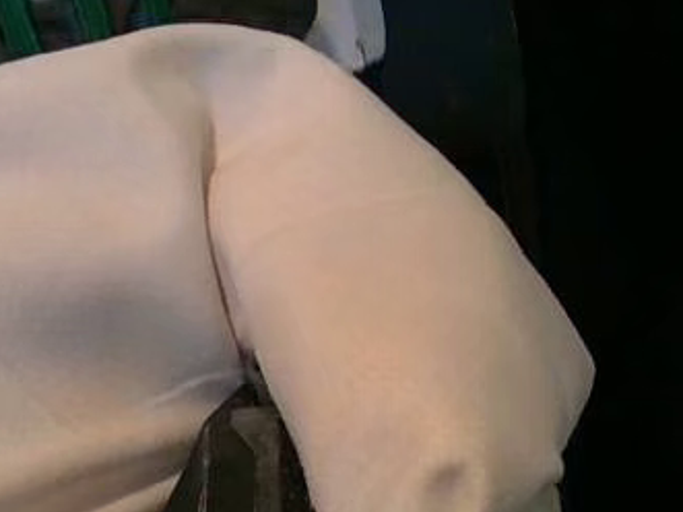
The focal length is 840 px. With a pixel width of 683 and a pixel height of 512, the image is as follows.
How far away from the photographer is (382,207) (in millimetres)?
105

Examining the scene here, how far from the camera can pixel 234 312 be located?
0.336 ft

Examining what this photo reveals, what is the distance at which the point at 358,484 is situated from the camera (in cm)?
7.0

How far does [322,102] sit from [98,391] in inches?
2.17

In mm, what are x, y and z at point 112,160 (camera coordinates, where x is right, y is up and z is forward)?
(-30, 13, 108)

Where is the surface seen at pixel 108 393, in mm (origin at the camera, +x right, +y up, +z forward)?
(-27, -16, 95)

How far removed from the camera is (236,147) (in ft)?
0.386

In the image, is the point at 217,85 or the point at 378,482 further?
the point at 217,85

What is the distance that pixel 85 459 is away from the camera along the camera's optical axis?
87mm

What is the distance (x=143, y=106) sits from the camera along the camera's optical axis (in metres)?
0.115

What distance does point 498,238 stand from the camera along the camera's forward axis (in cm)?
10.9

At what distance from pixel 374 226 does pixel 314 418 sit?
0.030 metres

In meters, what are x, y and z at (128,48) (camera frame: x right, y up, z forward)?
(-0.031, 0.030, 0.121)

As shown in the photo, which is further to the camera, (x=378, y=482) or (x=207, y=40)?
(x=207, y=40)

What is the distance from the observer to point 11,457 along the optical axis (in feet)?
0.274

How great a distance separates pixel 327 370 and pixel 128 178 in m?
0.043

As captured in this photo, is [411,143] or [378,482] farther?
[411,143]

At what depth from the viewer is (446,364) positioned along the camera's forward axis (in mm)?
79

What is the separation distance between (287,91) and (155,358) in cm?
4.8
